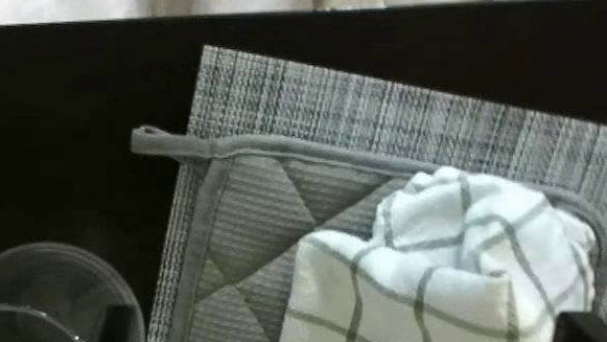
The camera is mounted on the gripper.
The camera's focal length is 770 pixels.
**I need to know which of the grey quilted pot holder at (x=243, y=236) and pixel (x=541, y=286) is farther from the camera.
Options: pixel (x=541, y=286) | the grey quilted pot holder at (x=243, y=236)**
the grey quilted pot holder at (x=243, y=236)

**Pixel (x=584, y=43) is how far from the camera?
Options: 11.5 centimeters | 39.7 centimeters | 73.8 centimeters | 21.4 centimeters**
39.7 centimeters

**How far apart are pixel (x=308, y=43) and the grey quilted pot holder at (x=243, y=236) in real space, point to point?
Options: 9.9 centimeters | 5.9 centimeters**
9.9 centimeters

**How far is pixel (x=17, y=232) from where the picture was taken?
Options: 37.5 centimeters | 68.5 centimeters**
37.5 centimeters

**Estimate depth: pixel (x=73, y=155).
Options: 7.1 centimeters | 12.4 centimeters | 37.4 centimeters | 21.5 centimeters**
37.4 centimeters

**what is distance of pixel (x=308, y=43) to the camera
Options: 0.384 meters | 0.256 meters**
0.384 meters

